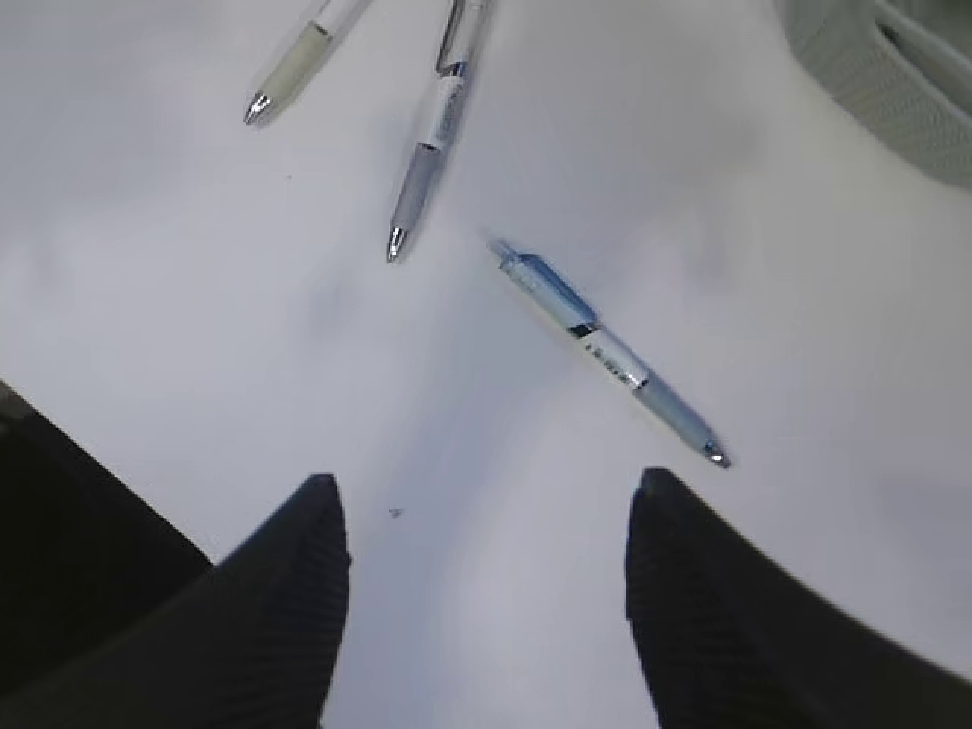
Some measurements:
Camera view: the pen at x=527, y=269 left or right of the gripper?
=> Right.
Still short of the pen at x=527, y=269 after the jaws advance 50 cm straight ahead? Answer yes or no.
=> No.
